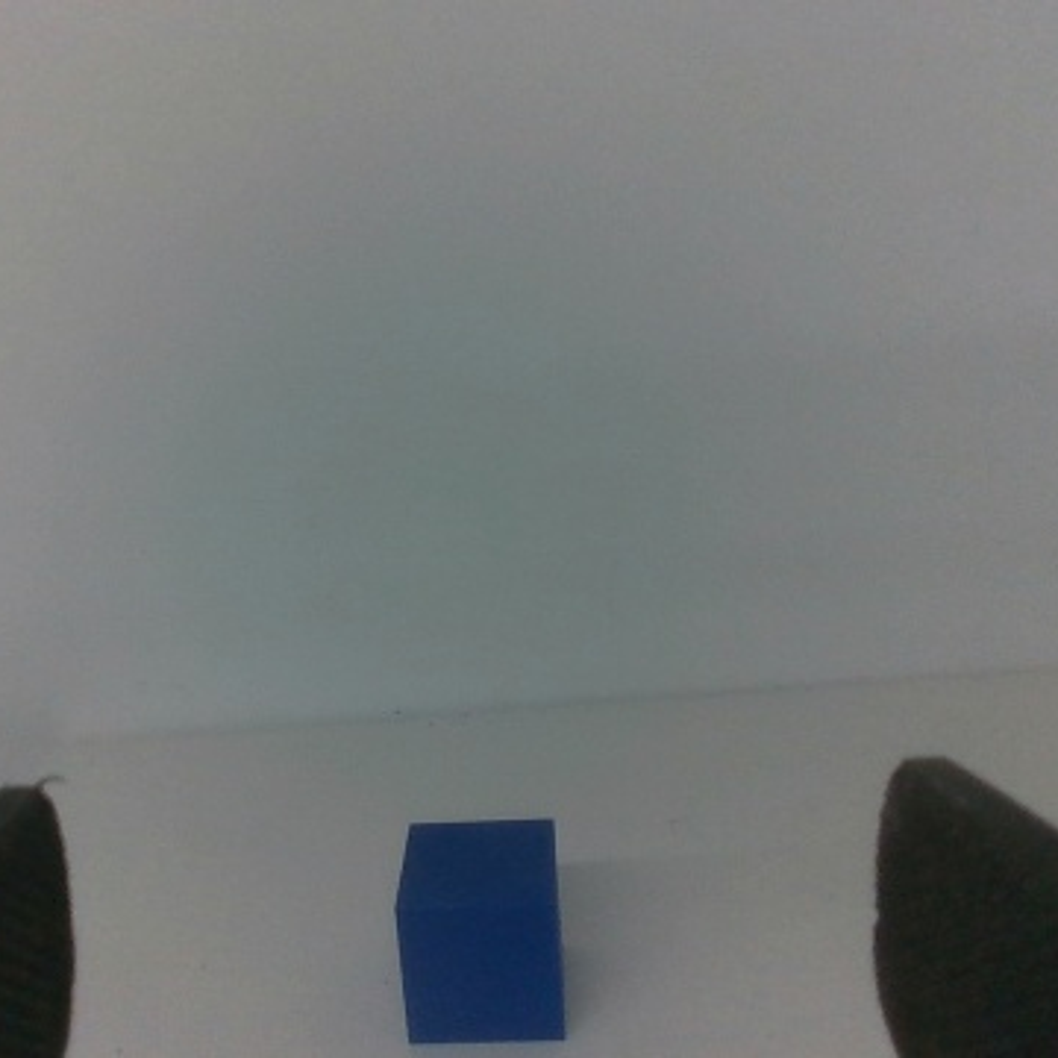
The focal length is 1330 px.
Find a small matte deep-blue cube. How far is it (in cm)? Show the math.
Position in the image: (477, 891)
Endpoints: (399, 934), (560, 928)
Size in pixels = sqrt((560 - 399)^2 + (934 - 928)^2) = 161 px
Physical size ≈ 5.0 cm
Depth = focal length * physical size / size in pixels = 1330 * 5.0 / 161 = 41.3 cm
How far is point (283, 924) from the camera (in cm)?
50.6
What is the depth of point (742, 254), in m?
0.592
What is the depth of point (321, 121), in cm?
57.4
